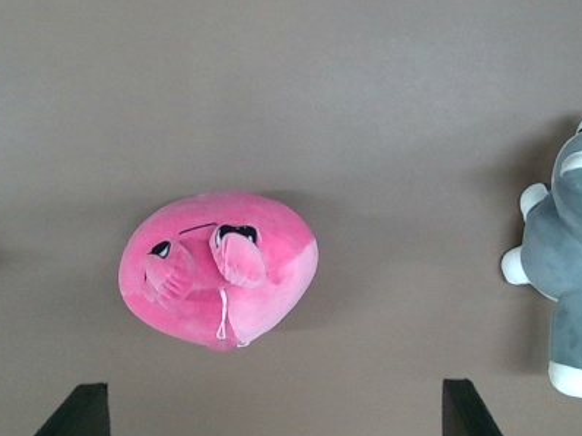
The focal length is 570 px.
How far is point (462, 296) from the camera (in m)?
0.630
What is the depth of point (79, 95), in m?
0.610
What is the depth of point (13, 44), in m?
0.605
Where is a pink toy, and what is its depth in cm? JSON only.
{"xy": [214, 269], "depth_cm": 47.0}
